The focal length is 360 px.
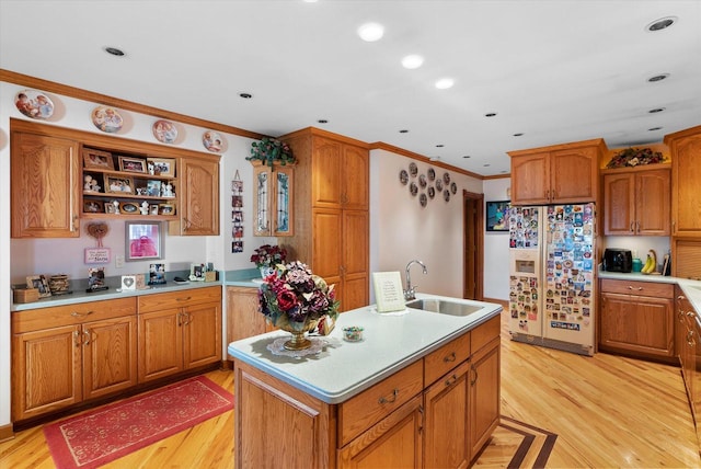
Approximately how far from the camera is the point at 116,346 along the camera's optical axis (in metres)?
3.02

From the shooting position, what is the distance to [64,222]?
9.30 feet

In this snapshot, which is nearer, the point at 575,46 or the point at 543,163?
the point at 575,46

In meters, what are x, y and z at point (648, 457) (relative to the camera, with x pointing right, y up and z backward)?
(1.91, -1.43, -2.32)

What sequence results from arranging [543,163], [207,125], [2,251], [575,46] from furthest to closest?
[543,163], [207,125], [2,251], [575,46]

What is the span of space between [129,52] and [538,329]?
486cm

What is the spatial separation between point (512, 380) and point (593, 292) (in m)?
1.58

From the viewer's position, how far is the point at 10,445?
2.42m

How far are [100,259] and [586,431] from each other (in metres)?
4.21

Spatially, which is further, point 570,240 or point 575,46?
point 570,240

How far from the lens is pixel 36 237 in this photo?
271 centimetres

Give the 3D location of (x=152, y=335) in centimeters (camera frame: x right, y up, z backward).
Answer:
(-176, -90, -323)

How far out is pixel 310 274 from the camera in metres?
1.61

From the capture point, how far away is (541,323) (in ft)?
14.6

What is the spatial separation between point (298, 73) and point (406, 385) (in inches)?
82.2

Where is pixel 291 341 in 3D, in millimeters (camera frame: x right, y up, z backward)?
(-269, -490, -1660)

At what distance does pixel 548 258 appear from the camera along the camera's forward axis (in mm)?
4352

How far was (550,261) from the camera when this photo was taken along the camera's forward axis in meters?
4.34

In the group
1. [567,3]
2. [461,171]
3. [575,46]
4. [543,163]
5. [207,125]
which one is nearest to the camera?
[567,3]

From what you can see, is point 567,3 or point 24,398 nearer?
point 567,3

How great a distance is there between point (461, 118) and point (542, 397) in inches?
103

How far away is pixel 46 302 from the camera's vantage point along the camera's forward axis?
2674 mm

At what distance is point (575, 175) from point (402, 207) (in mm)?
2071
